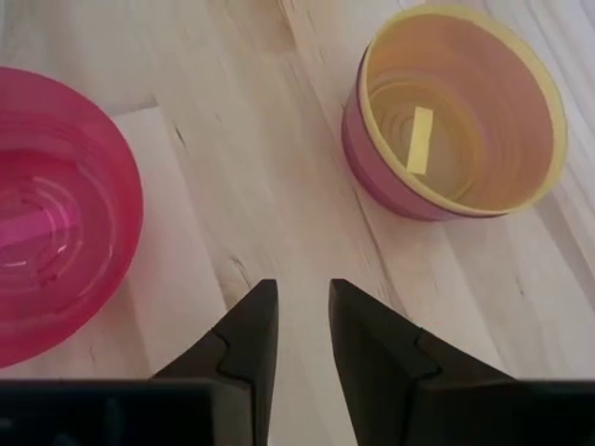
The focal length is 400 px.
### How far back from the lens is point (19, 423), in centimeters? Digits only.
3.4

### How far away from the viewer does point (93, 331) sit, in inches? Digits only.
7.2

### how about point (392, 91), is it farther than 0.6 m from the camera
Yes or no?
No.

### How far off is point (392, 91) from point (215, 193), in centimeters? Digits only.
12.9

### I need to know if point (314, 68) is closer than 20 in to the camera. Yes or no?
Yes.

